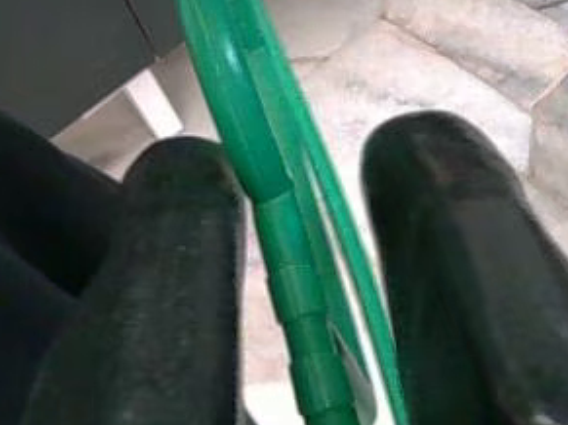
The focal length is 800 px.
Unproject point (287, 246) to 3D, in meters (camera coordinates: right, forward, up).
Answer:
(0.001, 0.100, -0.004)

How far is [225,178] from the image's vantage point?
0.093 m

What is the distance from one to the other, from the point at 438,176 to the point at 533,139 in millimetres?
894

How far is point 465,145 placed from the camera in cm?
8.8

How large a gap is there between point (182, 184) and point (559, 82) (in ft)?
3.109

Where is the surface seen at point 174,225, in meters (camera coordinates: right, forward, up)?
(-0.010, 0.076, -0.001)

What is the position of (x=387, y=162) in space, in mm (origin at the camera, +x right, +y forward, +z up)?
(12, 92, 6)

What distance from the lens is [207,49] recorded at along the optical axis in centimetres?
10.1

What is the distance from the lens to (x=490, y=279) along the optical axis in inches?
2.62

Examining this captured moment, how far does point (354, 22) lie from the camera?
1.049 m

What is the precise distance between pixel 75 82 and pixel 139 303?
74.2 centimetres

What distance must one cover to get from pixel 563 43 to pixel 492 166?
974mm

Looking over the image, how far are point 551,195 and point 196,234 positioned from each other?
873mm

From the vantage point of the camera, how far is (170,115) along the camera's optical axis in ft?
3.259

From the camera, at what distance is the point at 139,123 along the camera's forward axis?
3.392 ft

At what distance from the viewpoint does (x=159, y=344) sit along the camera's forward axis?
2.45 inches

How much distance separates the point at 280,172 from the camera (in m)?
0.101

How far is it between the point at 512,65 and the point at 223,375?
97.7 centimetres
